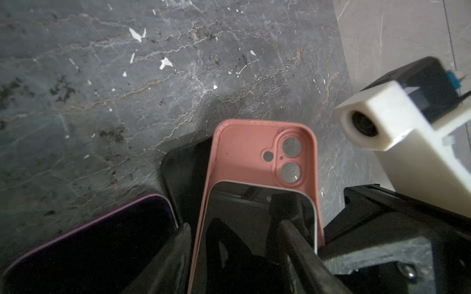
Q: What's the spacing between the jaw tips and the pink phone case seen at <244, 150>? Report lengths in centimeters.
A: 5.1 centimeters
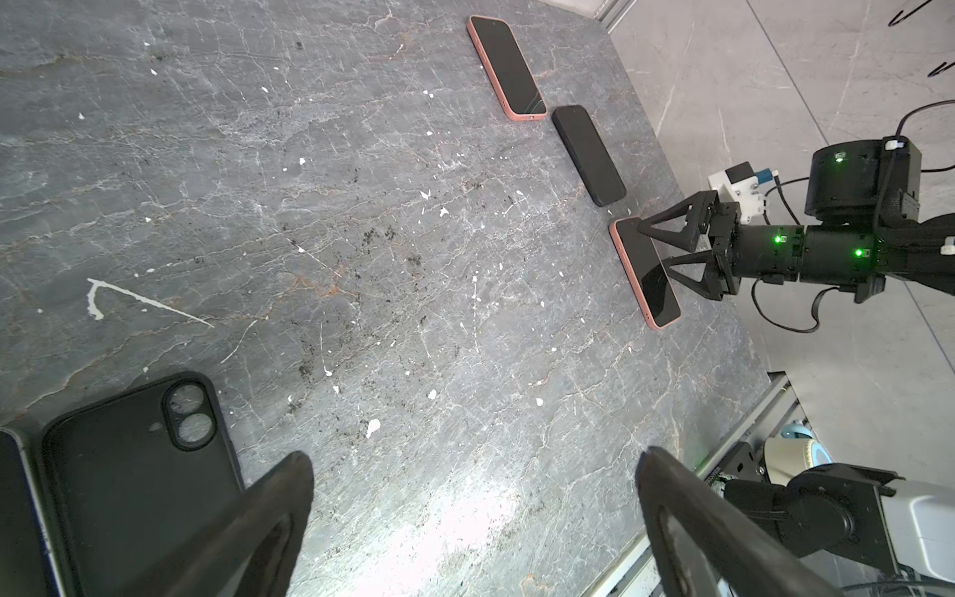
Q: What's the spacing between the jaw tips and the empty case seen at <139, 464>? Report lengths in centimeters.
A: 21.8 centimeters
